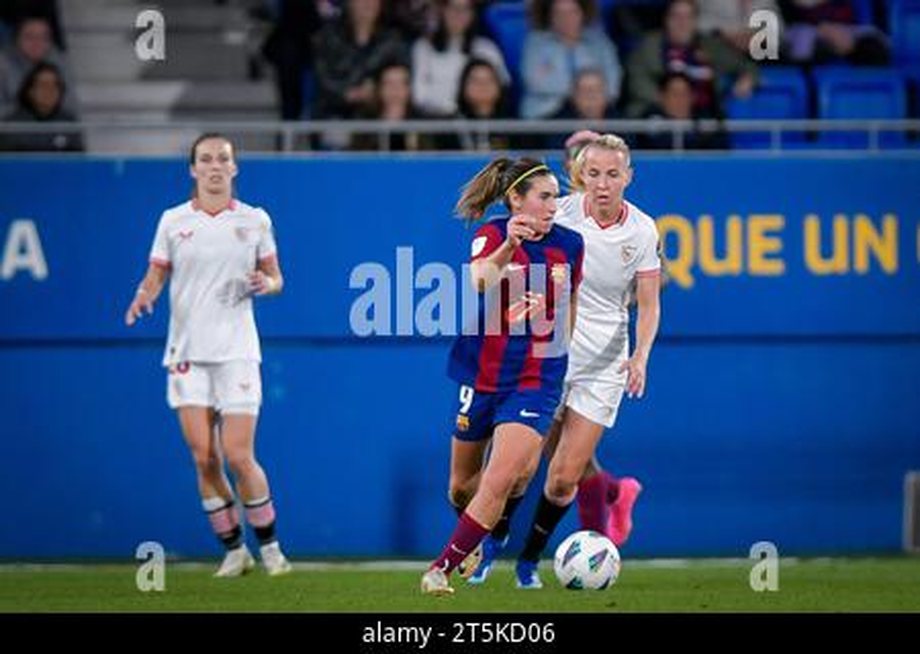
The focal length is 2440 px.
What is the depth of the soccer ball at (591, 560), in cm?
1224.2
